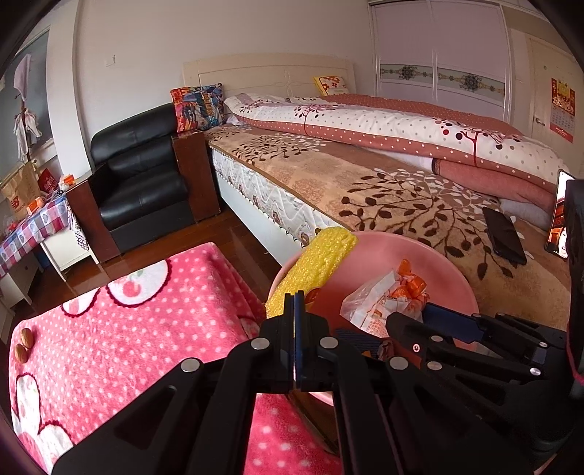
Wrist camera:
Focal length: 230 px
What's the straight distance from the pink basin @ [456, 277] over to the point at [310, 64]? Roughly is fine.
Approximately 2316 mm
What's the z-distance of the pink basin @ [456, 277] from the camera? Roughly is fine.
Approximately 211 mm
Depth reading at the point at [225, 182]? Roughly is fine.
Approximately 1153 mm
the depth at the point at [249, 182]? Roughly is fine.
Approximately 813 mm
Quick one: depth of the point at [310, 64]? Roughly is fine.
Approximately 1705 mm
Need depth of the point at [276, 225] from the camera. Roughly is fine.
Approximately 747 mm
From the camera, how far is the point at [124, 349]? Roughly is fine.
Approximately 193 mm
